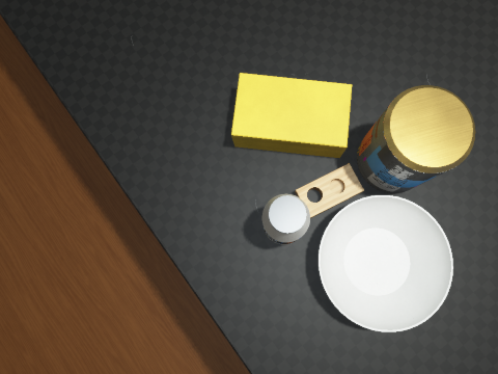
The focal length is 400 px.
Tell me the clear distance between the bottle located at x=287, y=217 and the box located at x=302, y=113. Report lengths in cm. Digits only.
6
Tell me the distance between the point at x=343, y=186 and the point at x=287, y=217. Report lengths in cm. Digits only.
12
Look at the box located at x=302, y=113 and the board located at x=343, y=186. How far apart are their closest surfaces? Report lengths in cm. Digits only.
1
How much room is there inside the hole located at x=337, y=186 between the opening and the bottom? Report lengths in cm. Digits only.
1
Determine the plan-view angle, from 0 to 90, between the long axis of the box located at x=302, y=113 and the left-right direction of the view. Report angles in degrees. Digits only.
7
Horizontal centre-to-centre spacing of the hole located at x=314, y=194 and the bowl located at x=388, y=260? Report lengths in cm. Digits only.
9
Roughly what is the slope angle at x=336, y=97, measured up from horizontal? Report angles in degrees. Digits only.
0
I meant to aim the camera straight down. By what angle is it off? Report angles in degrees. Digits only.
10
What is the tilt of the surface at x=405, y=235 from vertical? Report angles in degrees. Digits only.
50
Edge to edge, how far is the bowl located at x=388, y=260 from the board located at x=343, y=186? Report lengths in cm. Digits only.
2
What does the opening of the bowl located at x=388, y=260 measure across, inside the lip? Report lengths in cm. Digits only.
12
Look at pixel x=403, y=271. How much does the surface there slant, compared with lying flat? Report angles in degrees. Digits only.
1
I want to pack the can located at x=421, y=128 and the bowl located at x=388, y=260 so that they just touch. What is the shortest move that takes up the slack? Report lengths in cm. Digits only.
1
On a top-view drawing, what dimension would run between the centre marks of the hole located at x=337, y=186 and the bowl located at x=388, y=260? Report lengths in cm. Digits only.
8
